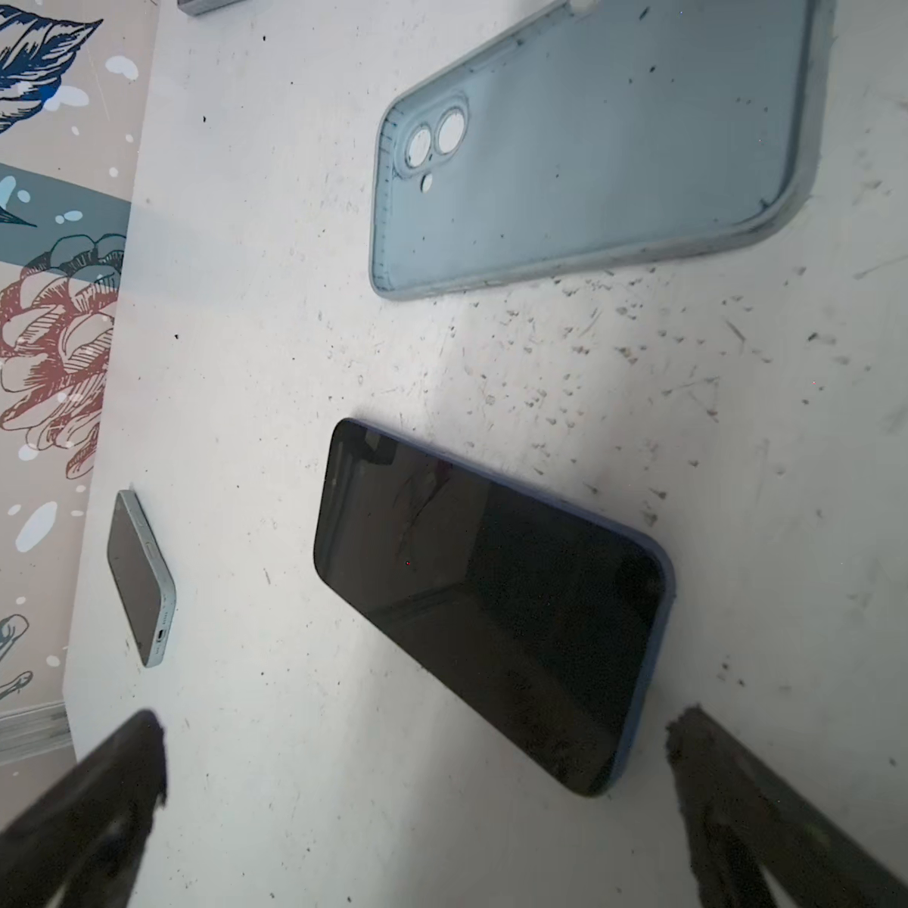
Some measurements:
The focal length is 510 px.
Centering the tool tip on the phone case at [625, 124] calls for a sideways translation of six centimetres right.
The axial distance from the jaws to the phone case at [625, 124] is eleven centimetres.
